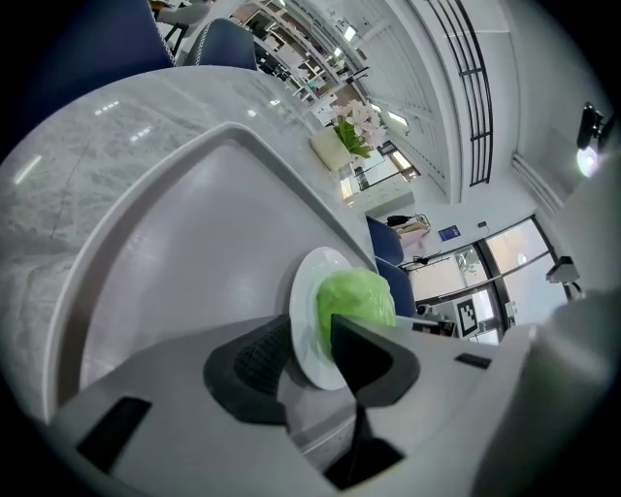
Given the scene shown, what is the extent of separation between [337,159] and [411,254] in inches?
129.02

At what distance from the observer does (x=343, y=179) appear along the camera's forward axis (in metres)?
0.53

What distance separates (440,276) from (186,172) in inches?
150.15

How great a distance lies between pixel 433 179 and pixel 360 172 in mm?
2610

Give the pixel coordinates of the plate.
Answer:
[305,312]

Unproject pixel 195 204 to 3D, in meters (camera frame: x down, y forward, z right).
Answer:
(-0.031, 0.087, -0.083)

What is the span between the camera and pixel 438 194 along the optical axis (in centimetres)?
302.3

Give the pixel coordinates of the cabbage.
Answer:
(357, 297)

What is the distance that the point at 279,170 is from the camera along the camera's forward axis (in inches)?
6.73

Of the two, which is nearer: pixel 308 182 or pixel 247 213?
pixel 247 213

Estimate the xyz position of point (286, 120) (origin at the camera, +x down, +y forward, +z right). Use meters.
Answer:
(-0.328, 0.310, -0.063)

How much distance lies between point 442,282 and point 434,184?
268.0 cm

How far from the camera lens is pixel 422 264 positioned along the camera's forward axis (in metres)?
2.71

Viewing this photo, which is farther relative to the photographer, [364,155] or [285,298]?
[364,155]

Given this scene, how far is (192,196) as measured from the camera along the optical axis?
0.282 ft

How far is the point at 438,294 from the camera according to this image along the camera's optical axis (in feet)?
7.93

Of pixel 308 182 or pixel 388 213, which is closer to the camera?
pixel 308 182

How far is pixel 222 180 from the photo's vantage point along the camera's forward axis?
11.0cm

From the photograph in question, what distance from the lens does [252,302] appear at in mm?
102
